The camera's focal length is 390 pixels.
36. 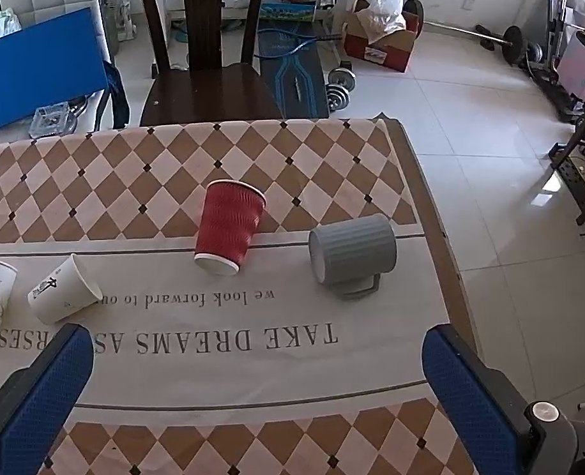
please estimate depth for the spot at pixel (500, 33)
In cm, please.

I'd estimate 248.4cm.

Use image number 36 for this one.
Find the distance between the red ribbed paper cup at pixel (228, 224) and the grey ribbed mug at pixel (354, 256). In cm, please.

Close to 17.2cm.

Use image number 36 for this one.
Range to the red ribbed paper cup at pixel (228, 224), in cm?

Roughly 52.4cm from the viewpoint.

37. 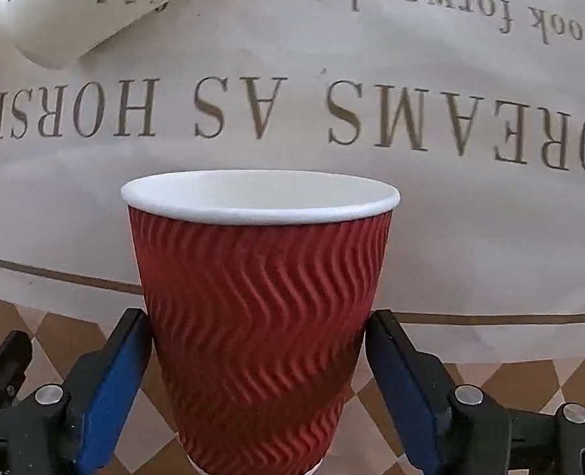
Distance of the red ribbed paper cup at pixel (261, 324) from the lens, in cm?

I'd say 9.2cm.

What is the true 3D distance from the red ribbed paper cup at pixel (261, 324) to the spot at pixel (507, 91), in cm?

Close to 15.7cm.

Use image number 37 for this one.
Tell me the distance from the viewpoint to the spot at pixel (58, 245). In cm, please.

Approximately 18.5cm.

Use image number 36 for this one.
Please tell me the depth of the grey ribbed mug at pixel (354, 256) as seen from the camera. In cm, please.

Maybe 51.4cm.

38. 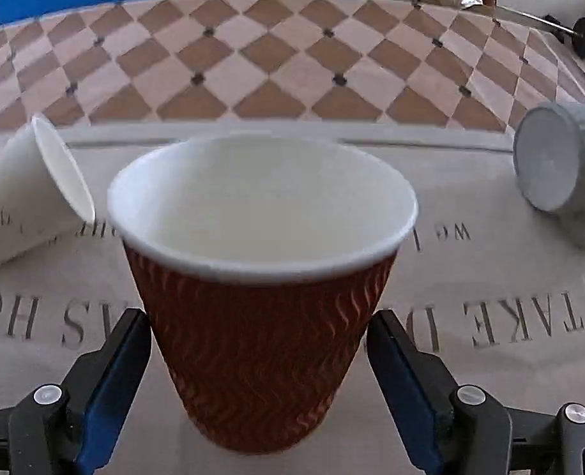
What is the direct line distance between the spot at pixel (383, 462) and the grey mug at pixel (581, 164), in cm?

About 21.0cm.

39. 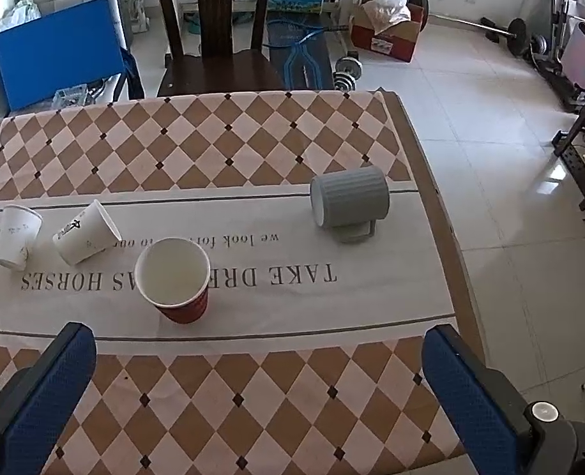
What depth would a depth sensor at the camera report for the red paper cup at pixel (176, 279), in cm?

Looks like 46.5cm.

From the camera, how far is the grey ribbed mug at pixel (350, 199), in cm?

About 56.6cm from the camera.

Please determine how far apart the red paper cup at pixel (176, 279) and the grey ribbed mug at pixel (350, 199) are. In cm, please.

Around 26.9cm, point to point.

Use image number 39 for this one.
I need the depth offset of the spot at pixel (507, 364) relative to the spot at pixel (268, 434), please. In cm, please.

Close to 80.0cm.

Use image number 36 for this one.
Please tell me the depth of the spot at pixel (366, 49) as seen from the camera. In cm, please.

It's about 205.4cm away.

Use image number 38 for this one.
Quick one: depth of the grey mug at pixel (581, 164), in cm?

It's 20.0cm away.

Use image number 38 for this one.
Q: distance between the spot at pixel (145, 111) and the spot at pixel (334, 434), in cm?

roughly 26.7cm

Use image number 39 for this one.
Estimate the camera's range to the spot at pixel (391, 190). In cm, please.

Roughly 67.5cm from the viewpoint.

